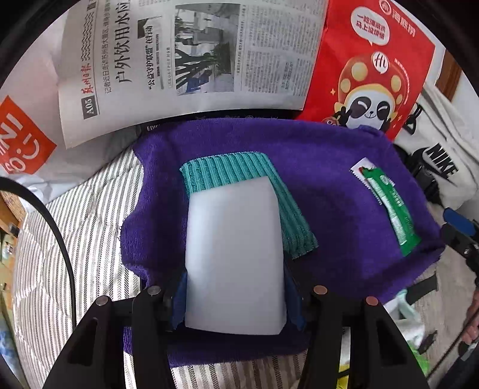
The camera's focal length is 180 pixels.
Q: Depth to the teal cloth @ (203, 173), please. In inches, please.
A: It's 6.2 in away.
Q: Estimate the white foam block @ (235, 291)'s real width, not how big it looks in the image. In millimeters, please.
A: Something like 54 mm.
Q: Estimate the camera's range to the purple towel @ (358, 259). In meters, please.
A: Roughly 0.142 m.
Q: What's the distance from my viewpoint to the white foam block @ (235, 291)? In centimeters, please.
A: It's roughly 8.7 cm from the lens.
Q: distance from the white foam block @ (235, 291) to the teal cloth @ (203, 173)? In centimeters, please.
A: Roughly 10.4 cm.
